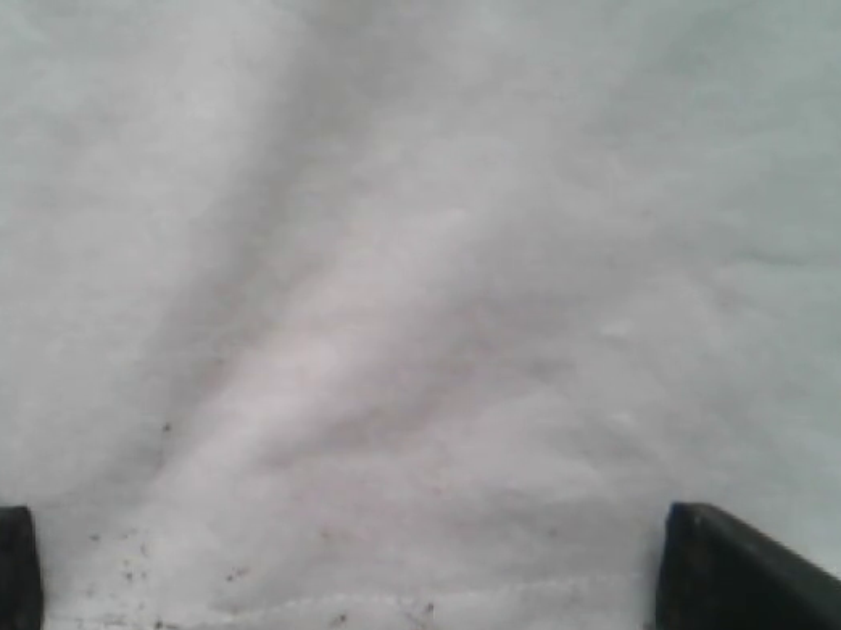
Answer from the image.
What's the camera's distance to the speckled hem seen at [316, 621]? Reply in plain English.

The speckled hem seen at [316, 621] has a depth from the camera of 5 in.

